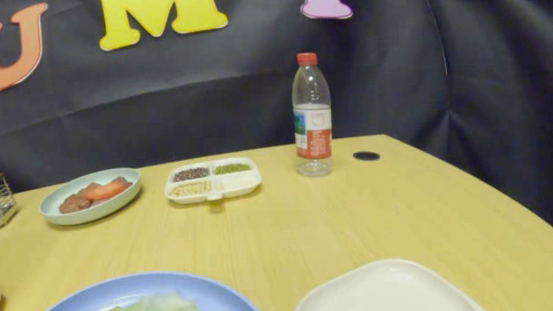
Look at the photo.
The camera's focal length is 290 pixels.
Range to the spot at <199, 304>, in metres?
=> 0.190m.
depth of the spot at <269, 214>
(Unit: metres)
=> 0.393m.
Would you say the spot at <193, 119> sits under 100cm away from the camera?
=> Yes.
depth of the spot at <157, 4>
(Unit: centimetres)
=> 67.2cm.
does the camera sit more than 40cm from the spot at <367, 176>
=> Yes.
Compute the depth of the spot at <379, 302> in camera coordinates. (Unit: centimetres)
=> 20.4cm.
